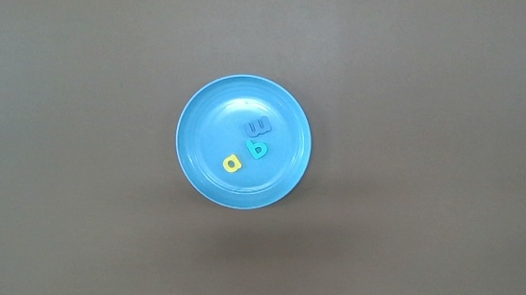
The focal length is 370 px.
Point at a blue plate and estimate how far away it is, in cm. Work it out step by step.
Pixel: (244, 136)
Opposite edges: (195, 94), (291, 190)
Apparent size = √((291 - 195)² + (190 - 94)²) = 136 px
Actual size ≈ 19.7 cm
Depth = focal length × actual size / apparent size = 370 × 19.7 / 136 = 53.6 cm
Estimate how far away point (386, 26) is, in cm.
53.9
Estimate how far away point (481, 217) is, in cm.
59.0
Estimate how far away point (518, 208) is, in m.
0.588
